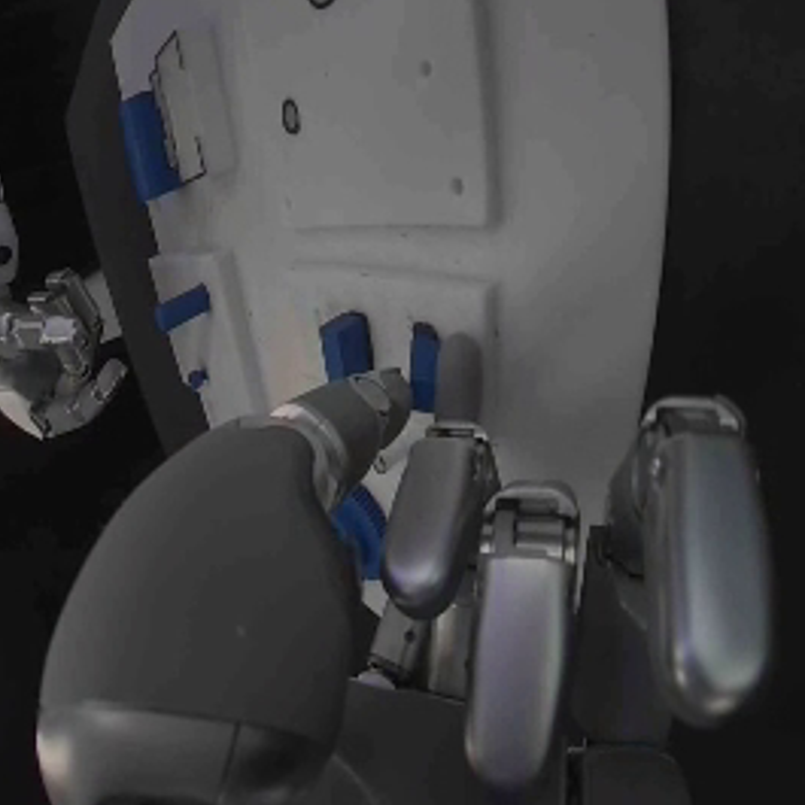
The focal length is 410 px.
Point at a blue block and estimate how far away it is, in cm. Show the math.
Pixel: (144, 132)
Opposite edges: (132, 99), (160, 192)
Apparent span = √((160 - 132)² + (192 - 99)²) = 97 px
Actual span ≈ 5.8 cm
Depth = focal length × actual span / apparent span = 410 × 5.8 / 97 = 24.5 cm
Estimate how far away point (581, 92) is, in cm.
8.3
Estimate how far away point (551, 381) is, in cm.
12.7
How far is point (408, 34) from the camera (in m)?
0.102
